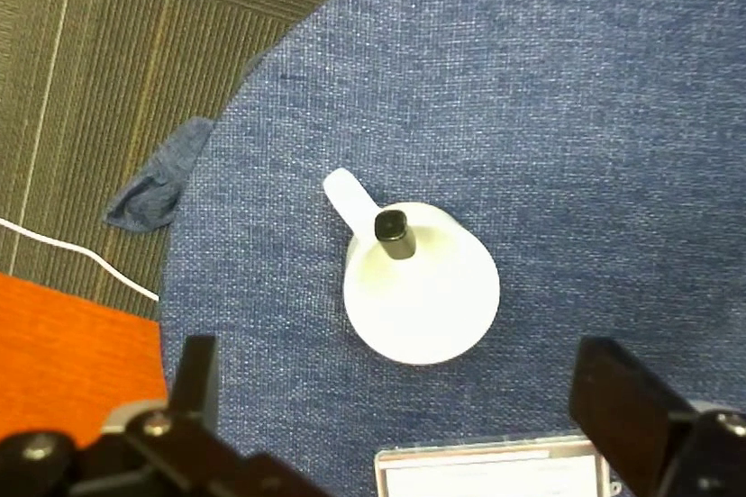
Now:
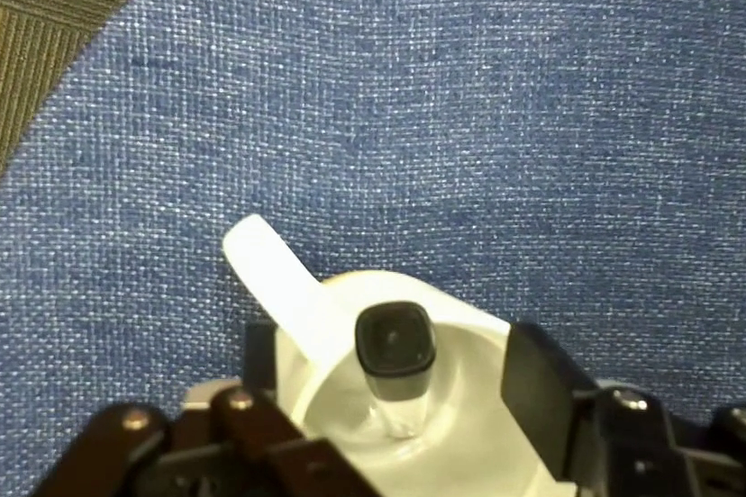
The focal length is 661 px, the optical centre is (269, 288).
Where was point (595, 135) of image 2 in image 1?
[566, 122]
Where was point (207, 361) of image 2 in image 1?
[315, 252]
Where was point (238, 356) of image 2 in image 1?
[333, 250]
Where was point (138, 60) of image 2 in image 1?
[284, 76]
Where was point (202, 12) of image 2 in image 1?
[321, 47]
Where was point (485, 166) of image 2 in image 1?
[491, 140]
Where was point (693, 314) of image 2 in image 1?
[630, 241]
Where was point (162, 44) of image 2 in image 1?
[298, 66]
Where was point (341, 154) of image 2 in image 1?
[400, 132]
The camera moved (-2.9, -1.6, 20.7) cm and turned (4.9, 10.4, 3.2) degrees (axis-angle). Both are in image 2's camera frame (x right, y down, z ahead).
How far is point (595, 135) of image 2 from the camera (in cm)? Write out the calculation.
Same point in image 1: (566, 122)
Lens distortion: small
Without the rotation = (566, 122) rotated by (-4.9, -10.4, -3.2) degrees = (420, 177)
Shift in x = 420 − 595 = -175 px
Pixels from centre = 420 − 269 = 151 px
Depth = (focal length × move right − pixels from centre × move ahead) / shift = (661 × (-2.9) − 151 × 20.7) / (-175) = (-1916.9 − 3125.7) / (-175) = -5042.6 / (-175) = 28.8 cm
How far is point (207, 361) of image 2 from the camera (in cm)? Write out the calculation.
Same point in image 1: (315, 252)
Lens distortion: small
Without the rotation = (315, 252) rotated by (-4.9, -10.4, -3.2) degrees = (194, 310)
Shift in y = 310 − 361 = -51 px
Pixels from centre = 310 − 288 = 22 px
Depth = (focal length × move down − pixels from centre × move ahead) / shift = (661 × (-1.6) − 22 × 20.7) / (-51) = (-1057.6 − 455.4) / (-51) = -1513 / (-51) = 29.7 cm
